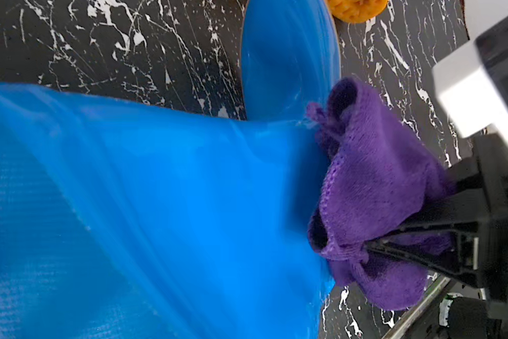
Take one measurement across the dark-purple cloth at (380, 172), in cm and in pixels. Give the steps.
Physical size: about 13.0 cm
Opposite edges: (380, 96), (382, 308)
Size in the image = sqrt((382 - 380)^2 + (308 - 96)^2) = 212 px
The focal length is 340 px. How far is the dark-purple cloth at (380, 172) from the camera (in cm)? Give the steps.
Distance from the camera = focal length * physical size / size in the image = 340 * 13.0 / 212 = 20.8 cm
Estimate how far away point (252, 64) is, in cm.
26.9
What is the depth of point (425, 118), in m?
0.492
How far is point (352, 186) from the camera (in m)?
0.194
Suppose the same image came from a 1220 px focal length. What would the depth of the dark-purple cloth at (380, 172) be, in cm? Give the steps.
Distance from the camera = focal length * physical size / size in the image = 1220 * 13.0 / 212 = 74.8 cm
